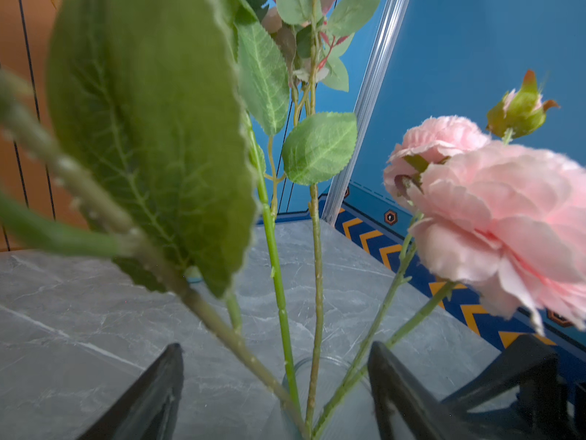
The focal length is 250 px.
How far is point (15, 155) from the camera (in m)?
0.427
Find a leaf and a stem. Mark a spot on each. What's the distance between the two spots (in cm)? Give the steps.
Leaf: pixel (321, 142), depth ≈ 13.4 cm
Stem: pixel (313, 371), depth ≈ 16.5 cm
Gap across the image ≈ 13.5 cm
Depth gap = 16.5 - 13.4 = 3.1 cm
Distance = sqrt(gap across the image^2 + depth gap^2) = sqrt(13.5^2 + 3.1^2) = 13.9 cm
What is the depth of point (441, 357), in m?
0.464
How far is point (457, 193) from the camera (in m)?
0.101
